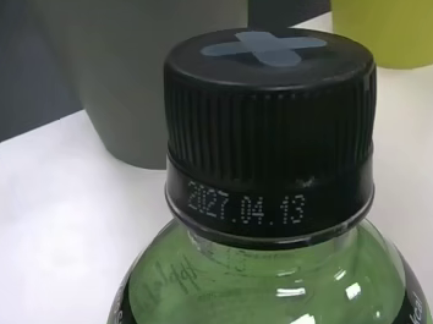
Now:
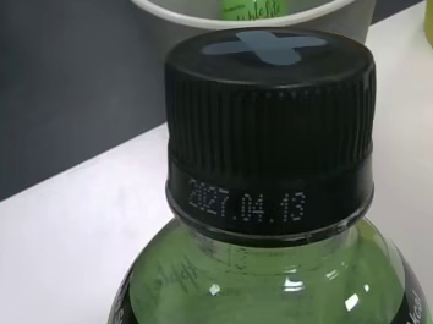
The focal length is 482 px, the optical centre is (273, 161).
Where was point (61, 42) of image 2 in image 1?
[12, 93]
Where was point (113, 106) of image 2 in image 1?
hidden
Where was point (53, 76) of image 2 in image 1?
[0, 126]
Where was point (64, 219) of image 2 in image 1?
out of view
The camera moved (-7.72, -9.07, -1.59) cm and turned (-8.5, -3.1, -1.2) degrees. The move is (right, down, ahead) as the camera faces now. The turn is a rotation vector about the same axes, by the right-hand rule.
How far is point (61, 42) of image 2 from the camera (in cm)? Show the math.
Same point in image 1: (12, 93)
Lens distortion: small
With the camera's turn undone = (12, 93) rotated by (8.5, 3.1, 1.2) degrees = (39, 16)
Disparity in y = 16 − 42 = -26 px
Pixels from centre = 16 − 161 = -145 px
Depth = (focal length × move down − pixels from centre × move ahead) / disparity = (482 × (-9.07) − (-145) × (-1.59)) / (-26) = (-4371.74 − 230.55) / (-26) = -4602.29 / (-26) = 177.0 cm
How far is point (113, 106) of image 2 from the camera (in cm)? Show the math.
Same point in image 1: hidden, so can't triangulate
Depth ≈ 157.6 cm
